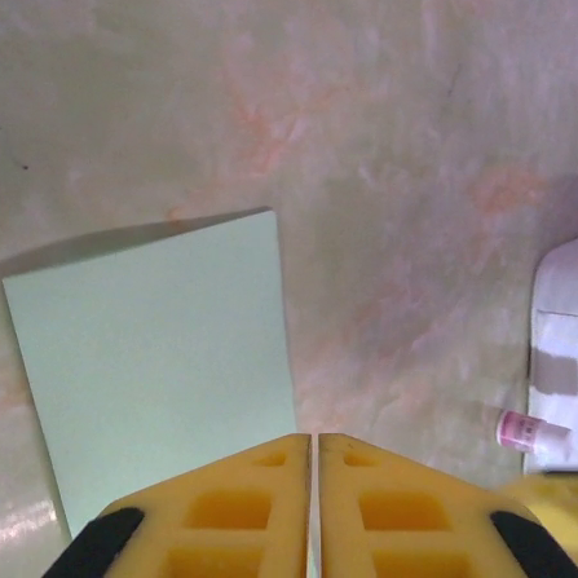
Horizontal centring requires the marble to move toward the left.
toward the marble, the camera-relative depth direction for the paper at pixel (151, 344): farther
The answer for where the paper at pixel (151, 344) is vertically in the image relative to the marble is down.
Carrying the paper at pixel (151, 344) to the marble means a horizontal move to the right in the frame.
